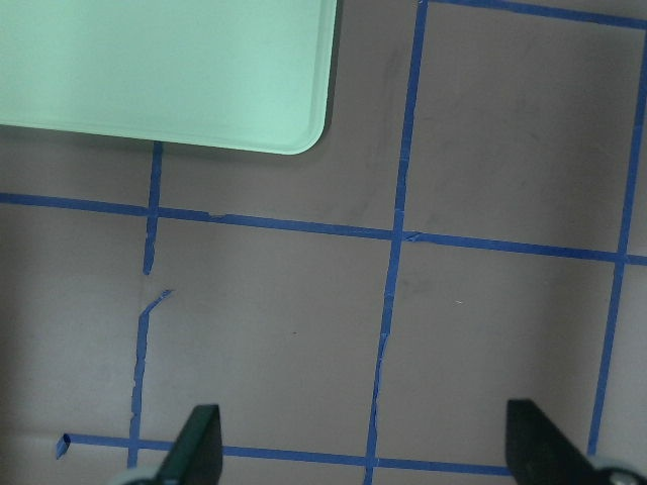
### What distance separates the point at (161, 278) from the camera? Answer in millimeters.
471mm.

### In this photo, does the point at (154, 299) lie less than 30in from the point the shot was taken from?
Yep.

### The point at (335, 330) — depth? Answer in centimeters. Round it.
48cm.

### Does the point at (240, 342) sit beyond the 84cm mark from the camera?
Nope.

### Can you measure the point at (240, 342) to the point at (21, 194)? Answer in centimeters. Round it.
26cm.

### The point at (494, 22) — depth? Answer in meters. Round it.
0.47m.

